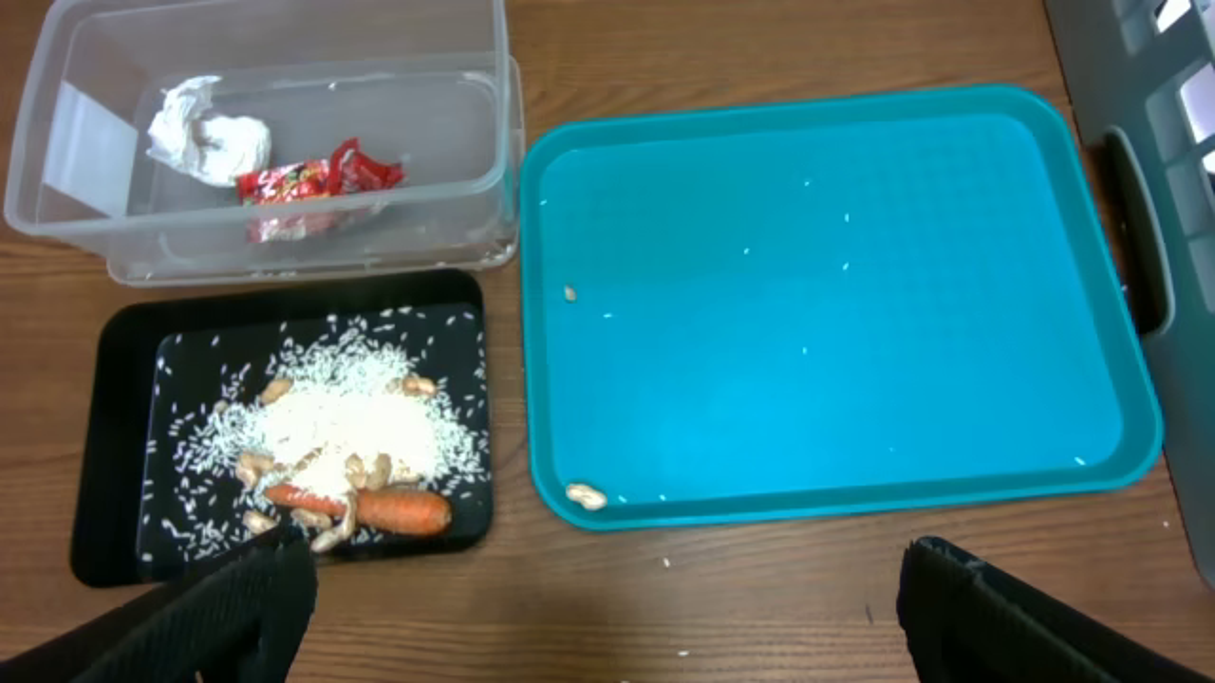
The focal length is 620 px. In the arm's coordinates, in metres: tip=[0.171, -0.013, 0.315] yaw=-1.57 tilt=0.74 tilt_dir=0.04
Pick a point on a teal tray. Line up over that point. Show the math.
Teal tray: at (841, 344)
Where the gripper would land: (622, 531)
Offset right in the picture: about 0.153 m
Offset up in the picture: about 0.128 m
Picture right, in the arm's axes = (cos(yaw), sin(yaw)) = (cos(-1.57), sin(-1.57)) = (0.001, -1.000)
Picture up, in the arm's axes = (-sin(yaw), cos(yaw)) = (1.000, 0.001)
Move = offset right * picture right + offset up * picture up = 0.153 * (0.001, -1.000) + 0.128 * (1.000, 0.001) = (0.128, -0.153) m
Goal = tip + move = (0.171, -0.013) + (0.128, -0.153) = (0.299, -0.166) m
Length of the move = sqrt(0.128^2 + (-0.153)^2) = 0.199 m
Already lined up (within 0.02 m)? 0.199 >= 0.02, so no
